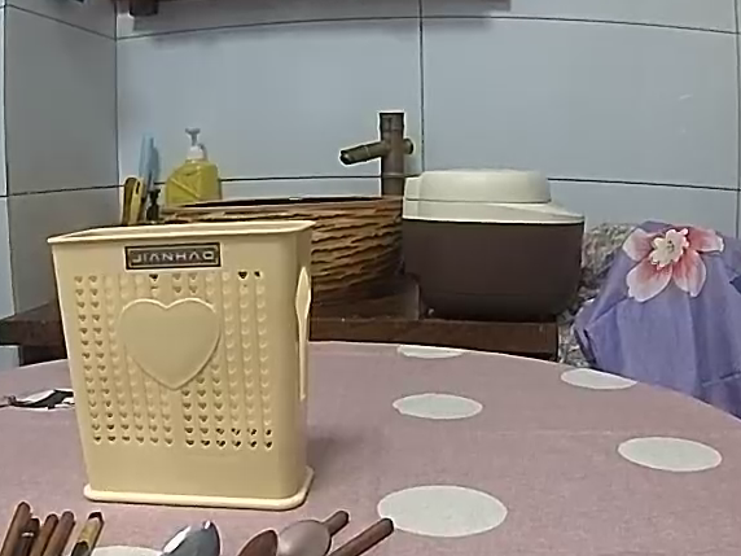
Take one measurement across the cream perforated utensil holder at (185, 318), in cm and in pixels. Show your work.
Physical size ~ 13.5 cm
Edges: (70, 364), (306, 364)
Size in pixels = 306 - 70 = 236 px
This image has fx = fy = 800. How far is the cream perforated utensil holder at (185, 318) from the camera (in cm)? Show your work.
Distance from the camera = focal length * physical size / size in pixels = 800 * 13.5 / 236 = 45.8 cm
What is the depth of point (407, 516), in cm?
43.2
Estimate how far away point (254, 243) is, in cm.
40.2
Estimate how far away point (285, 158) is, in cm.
143.5
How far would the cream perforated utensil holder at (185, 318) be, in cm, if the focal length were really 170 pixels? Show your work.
Distance from the camera = focal length * physical size / size in pixels = 170 * 13.5 / 236 = 9.7 cm
